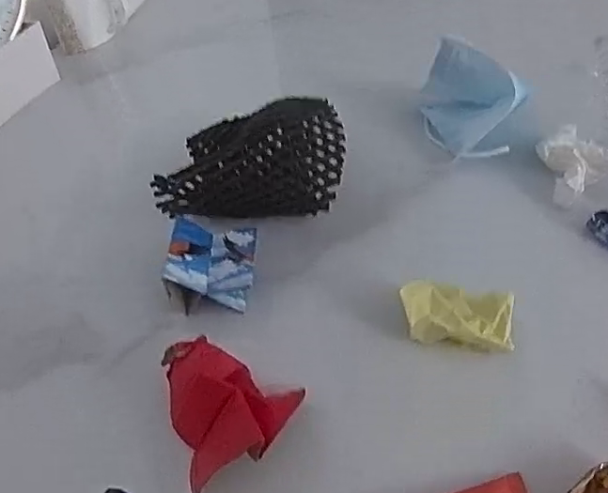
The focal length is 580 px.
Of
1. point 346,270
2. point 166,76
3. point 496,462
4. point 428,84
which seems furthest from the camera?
point 166,76

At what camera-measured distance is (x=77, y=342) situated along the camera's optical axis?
0.372 m

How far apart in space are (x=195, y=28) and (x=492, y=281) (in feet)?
1.736

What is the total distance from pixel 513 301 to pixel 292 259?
0.152 m

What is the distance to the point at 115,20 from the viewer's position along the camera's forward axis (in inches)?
28.50

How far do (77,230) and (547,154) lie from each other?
37.7 cm

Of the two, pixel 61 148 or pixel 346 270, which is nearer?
pixel 346 270

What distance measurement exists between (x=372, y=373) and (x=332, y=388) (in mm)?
25

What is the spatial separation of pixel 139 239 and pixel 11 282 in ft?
0.375

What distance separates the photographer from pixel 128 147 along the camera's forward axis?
527 millimetres

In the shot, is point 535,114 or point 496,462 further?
point 535,114

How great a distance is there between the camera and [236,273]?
0.357 metres

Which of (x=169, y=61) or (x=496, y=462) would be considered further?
(x=169, y=61)

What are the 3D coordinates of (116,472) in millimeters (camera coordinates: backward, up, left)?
(-302, -125, 112)

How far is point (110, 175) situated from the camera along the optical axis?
49.9 cm

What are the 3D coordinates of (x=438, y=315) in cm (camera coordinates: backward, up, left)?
(-32.2, -3.9, -7.7)

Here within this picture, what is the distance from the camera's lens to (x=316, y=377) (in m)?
0.329

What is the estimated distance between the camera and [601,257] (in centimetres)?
36.6

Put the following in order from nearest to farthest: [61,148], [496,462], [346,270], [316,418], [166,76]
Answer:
1. [496,462]
2. [316,418]
3. [346,270]
4. [61,148]
5. [166,76]

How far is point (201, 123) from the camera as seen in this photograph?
534 mm

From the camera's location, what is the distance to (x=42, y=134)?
0.578 m

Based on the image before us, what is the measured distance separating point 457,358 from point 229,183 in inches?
7.33

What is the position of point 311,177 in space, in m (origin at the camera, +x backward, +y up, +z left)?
(-0.393, 0.047, -0.005)
